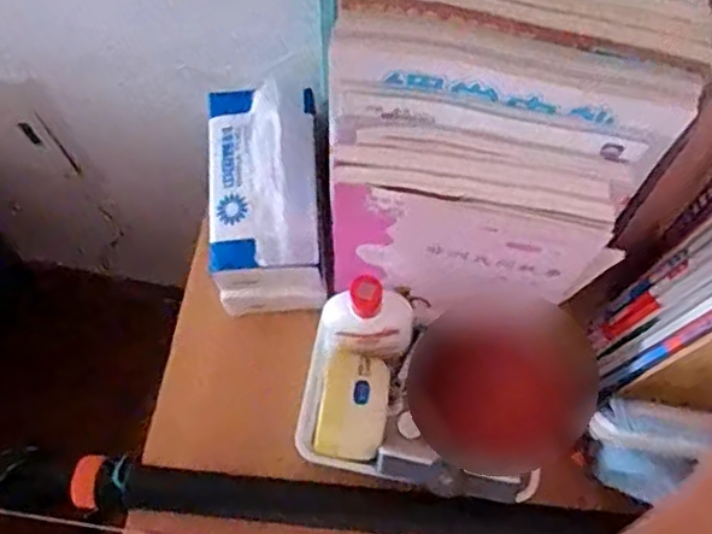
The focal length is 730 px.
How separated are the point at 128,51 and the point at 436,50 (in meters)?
0.330

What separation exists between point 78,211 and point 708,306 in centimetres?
79.2

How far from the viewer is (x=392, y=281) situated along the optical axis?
1.855ft

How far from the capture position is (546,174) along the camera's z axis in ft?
1.464

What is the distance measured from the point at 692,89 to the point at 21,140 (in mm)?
723

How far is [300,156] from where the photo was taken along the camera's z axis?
1.941ft

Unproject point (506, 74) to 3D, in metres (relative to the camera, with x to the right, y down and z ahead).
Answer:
(0.088, -0.112, 0.433)

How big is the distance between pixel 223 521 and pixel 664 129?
0.441 metres

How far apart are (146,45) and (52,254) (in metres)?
0.583

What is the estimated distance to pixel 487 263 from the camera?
0.503 metres

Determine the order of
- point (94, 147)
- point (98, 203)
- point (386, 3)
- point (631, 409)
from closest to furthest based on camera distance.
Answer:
point (386, 3) → point (631, 409) → point (94, 147) → point (98, 203)

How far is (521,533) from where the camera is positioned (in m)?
0.576

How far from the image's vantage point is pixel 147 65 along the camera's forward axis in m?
0.660

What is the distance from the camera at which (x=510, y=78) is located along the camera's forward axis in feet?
1.424

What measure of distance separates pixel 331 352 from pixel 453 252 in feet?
0.438

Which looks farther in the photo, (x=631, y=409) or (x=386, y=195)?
(x=631, y=409)

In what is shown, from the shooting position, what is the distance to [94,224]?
1030mm

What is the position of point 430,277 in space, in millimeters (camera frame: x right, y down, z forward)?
(57, 9, 557)

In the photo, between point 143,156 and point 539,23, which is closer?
point 539,23

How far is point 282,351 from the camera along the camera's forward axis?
0.672m

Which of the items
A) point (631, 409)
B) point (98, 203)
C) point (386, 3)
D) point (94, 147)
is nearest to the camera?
point (386, 3)

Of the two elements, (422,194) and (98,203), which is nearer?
(422,194)

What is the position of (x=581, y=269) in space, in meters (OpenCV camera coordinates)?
(0.151, 0.002, 0.485)
